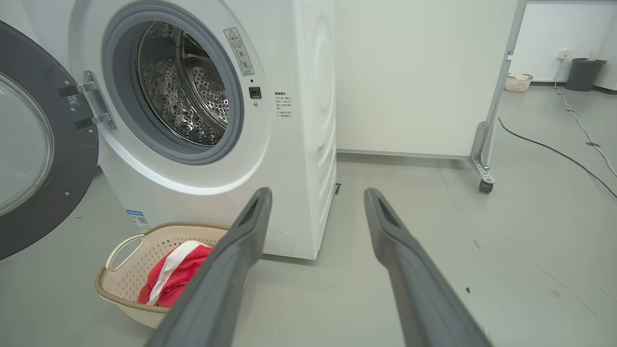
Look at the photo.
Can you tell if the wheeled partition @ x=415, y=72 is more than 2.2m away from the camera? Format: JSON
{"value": false}

